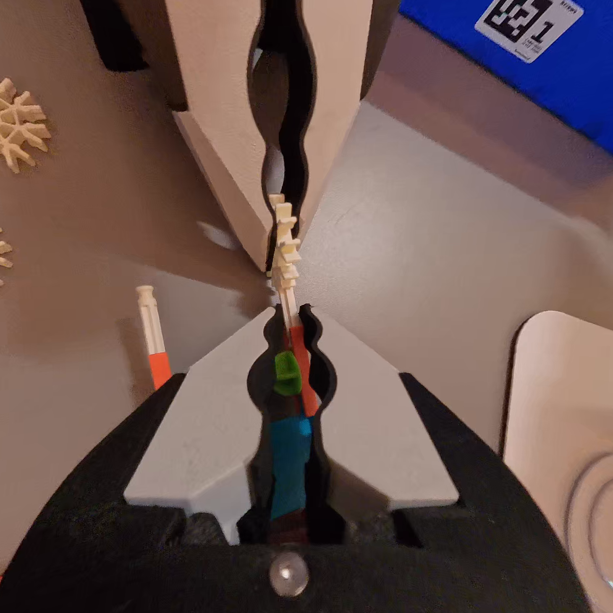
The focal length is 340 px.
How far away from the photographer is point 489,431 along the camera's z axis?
0.582ft

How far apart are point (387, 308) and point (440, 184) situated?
0.08 metres

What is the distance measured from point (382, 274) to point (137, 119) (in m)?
0.13

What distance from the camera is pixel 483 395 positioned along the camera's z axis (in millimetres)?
181

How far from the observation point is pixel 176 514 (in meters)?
0.06

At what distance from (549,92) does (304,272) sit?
7.76 inches

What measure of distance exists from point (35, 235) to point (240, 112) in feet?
0.31

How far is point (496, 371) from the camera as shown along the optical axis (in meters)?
0.19

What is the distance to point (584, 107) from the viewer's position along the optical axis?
22.7 centimetres

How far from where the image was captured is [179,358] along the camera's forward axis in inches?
5.46

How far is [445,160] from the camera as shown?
205 millimetres

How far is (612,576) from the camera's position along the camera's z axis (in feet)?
0.55

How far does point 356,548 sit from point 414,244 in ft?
0.53

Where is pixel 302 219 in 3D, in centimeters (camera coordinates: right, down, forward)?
(-0.2, -3.3, 13.5)

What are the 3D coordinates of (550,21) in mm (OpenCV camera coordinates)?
(125, -144, 194)

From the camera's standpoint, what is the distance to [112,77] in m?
0.15

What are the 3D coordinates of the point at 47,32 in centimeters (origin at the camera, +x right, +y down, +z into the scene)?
(-10.9, -11.4, 15.0)
